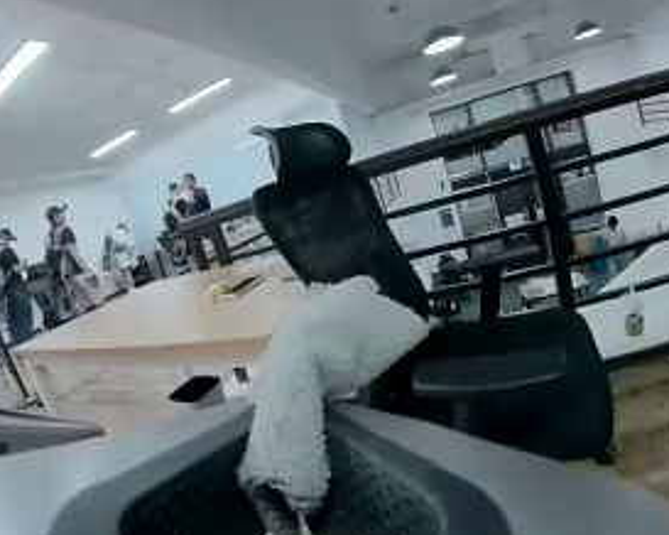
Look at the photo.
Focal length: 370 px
Operator: Tell me the distance from the viewpoint to the surface at (33, 295). (Unit: feet)
Robot: 11.2 feet
Operator: Given the surface at (246, 40) and the surface at (292, 371), return the one closer to the camera.
Robot: the surface at (292, 371)
Operator: What's the camera's distance to the surface at (324, 425)? (Unit: feet)
Robot: 0.3 feet
Operator: Tell me which of the surface at (525, 30) and the surface at (172, 428) is more distant from the lens.
Robot: the surface at (525, 30)
Operator: need distance the surface at (224, 384) to the surface at (525, 30)
(Unit: feet)
Robot: 21.8 feet
